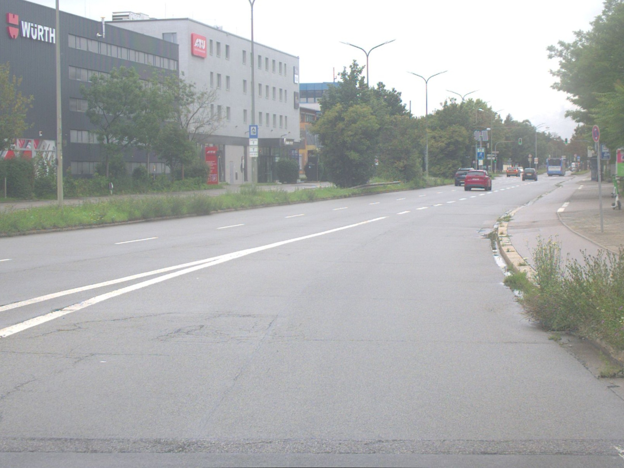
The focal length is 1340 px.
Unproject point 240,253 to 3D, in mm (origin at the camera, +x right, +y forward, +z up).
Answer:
(-1458, 27129, -391)

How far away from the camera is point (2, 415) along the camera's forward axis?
9.02 m

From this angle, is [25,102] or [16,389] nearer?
[16,389]

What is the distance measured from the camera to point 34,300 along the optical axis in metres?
17.1

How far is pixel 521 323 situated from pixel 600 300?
2.05 metres

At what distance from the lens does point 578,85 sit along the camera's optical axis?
70.8 metres

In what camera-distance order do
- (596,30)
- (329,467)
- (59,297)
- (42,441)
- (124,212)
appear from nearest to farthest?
(329,467)
(42,441)
(59,297)
(124,212)
(596,30)

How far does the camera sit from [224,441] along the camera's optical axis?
26.4 ft

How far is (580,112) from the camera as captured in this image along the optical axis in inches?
3082

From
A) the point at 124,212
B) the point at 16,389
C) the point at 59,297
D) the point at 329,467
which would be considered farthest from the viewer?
the point at 124,212

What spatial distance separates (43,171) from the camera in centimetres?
7656

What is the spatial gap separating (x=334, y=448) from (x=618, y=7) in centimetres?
7256

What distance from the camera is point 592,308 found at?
13.6 metres

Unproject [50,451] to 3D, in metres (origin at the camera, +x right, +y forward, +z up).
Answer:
(-1.52, 7.77, -1.26)

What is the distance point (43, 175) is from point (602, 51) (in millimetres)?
31939

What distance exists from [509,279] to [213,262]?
5768mm

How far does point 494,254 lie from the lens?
91.8 ft

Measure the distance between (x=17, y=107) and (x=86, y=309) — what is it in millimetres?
62049

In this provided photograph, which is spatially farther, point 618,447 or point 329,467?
point 618,447

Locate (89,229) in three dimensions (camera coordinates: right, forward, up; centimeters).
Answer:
(-608, 3650, 13)

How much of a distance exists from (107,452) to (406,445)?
1795mm

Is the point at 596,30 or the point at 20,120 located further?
the point at 596,30

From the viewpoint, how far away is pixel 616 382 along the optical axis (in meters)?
10.8
